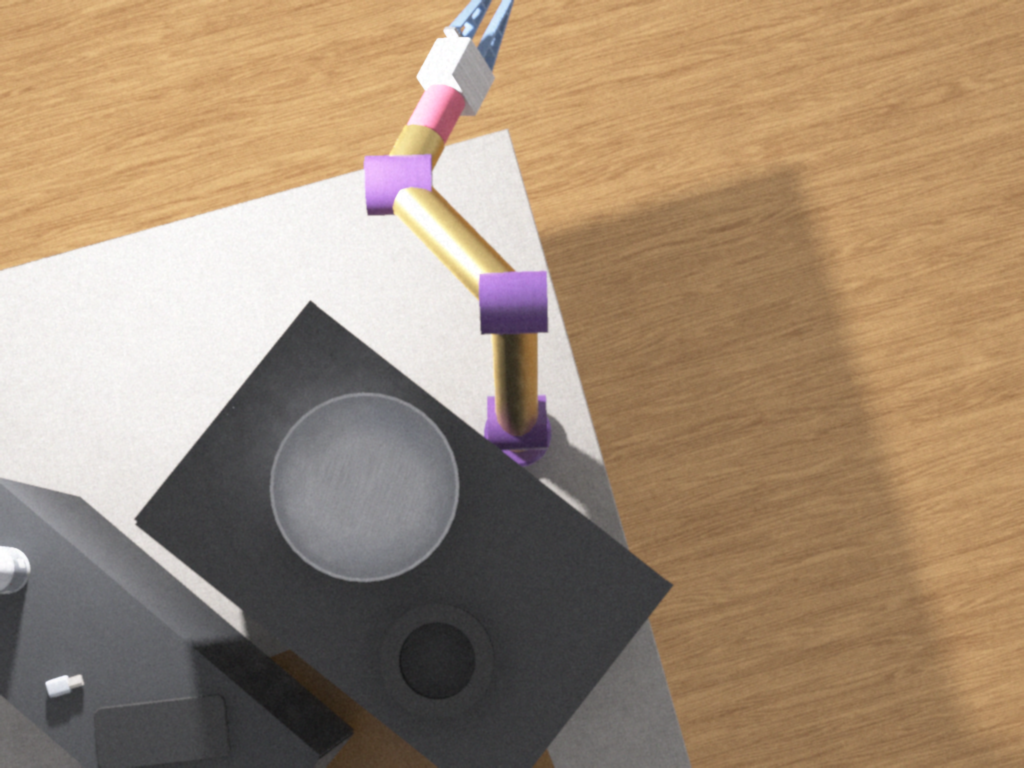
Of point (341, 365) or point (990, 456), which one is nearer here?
point (341, 365)

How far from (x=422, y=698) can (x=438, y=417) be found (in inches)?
11.27

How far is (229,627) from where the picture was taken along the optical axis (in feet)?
9.302

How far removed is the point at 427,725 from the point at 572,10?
1891mm

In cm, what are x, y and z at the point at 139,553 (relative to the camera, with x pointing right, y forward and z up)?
(-48.8, 281.9, -22.2)

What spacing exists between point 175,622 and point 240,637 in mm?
364

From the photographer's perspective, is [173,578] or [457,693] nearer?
[457,693]

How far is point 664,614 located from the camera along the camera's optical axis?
3.652m

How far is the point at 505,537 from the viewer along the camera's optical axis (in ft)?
7.159

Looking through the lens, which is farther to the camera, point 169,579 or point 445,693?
point 169,579

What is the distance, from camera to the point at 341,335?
7.231ft

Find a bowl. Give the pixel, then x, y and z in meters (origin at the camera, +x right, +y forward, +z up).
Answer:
(364, 487), at (-0.150, 2.184, -0.105)

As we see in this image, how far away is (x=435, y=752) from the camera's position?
2161 mm

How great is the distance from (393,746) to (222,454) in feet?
2.617

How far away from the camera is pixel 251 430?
7.200ft

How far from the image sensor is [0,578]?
2.301 meters

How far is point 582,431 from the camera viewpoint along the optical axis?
290.4 centimetres

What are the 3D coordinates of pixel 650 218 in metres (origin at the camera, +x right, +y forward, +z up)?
(0.240, 3.722, 0.286)
